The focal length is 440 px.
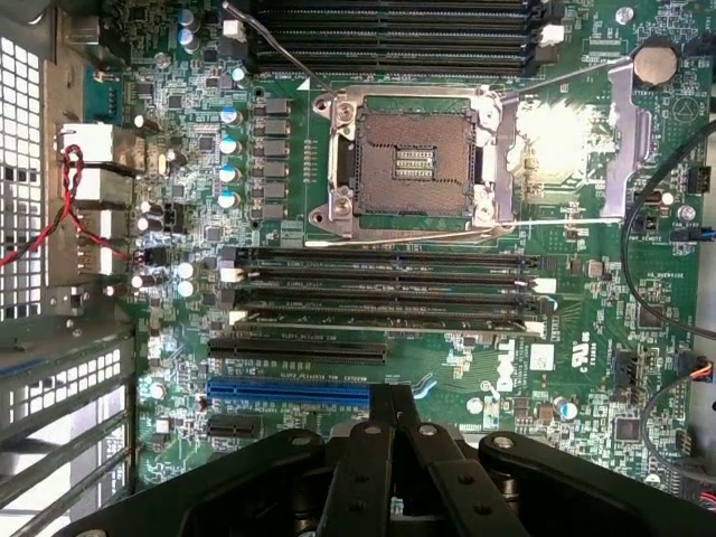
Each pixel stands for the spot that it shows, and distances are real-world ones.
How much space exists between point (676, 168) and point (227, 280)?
22.3 cm

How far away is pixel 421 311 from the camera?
221 mm

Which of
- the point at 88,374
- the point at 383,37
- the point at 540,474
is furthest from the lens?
the point at 383,37

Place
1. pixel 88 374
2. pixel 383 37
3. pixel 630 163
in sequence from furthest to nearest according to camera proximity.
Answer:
pixel 383 37
pixel 88 374
pixel 630 163

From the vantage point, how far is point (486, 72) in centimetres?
21.3

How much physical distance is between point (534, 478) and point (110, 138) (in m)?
0.209

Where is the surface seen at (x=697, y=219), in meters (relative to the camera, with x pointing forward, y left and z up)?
(0.214, -0.167, 0.026)

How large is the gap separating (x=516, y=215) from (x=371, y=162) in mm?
76

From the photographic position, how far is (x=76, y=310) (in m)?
0.204

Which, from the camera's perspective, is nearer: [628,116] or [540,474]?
[540,474]

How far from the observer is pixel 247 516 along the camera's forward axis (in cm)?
9.0

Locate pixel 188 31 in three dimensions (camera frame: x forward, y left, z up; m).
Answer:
(0.214, 0.083, 0.119)

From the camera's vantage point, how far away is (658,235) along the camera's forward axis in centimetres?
21.5

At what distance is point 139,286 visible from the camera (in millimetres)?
217

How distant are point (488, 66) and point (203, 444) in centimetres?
24.2

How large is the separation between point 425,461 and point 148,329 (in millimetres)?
185

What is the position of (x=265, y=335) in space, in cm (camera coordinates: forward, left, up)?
(22.7, 4.7, -3.2)

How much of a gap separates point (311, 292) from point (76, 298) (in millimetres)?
111

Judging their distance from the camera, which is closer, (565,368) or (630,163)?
(630,163)

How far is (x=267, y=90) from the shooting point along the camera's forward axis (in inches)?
8.70

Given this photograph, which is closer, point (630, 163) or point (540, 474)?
point (540, 474)

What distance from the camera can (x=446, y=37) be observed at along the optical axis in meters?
0.215

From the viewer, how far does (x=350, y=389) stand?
22.0 cm
